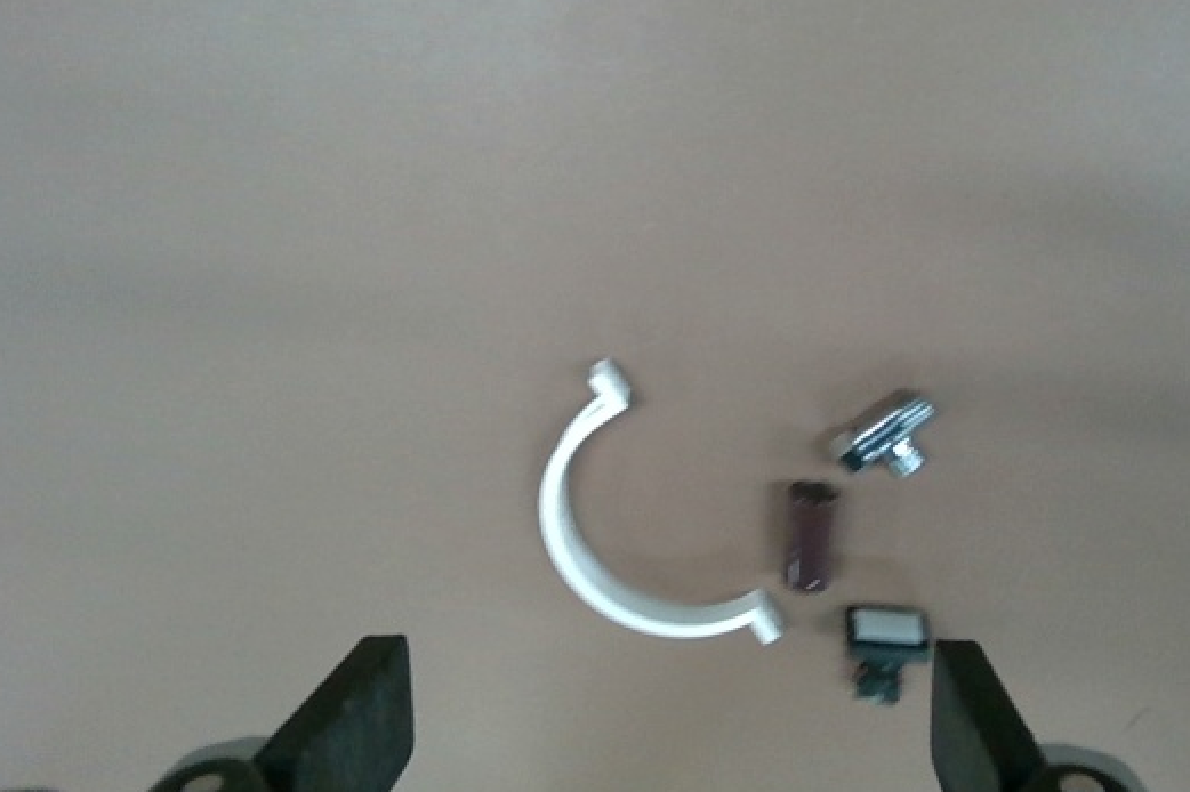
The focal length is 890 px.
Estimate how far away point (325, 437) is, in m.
0.545
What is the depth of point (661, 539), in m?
0.551
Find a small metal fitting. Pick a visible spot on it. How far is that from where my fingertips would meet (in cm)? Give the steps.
Where the fingertips would meet: pixel (671, 688), depth: about 16.4 cm
Small metal fitting: pixel (880, 437), depth: about 50.1 cm
Ahead = object depth - fingertip depth = 50.1 - 16.4 = 33.7 cm
Right of the fingertips: about 9.7 cm
Down from the fingertips: about -1.5 cm
Distance = sqrt(ahead^2 + right^2 + down^2) = sqrt(33.7^2 + 9.7^2 + (-1.5)^2) = 35.1 cm
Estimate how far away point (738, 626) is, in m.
0.538
